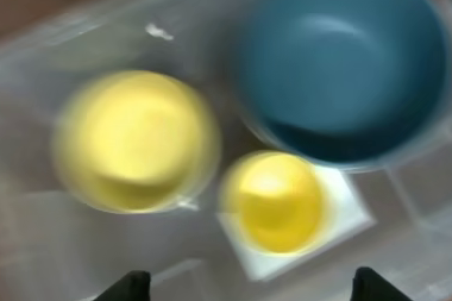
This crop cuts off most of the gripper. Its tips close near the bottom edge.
Input: Could you estimate how far the yellow bowl at <275, 196> is from the fingertips of the gripper? Report lengths in centimetres. Format: JSON
Output: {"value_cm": 19.5}
Input: From where this photo was taken, how far away is the blue bowl at <343, 61>? Report lengths in centimetres. Format: JSON
Output: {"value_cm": 35.2}
Input: How far laterally do the gripper fingers have to travel to be aligned with the blue bowl at <343, 61>? Report lengths in centimetres. Format: JSON Count right as positive.
Output: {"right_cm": 9.3}
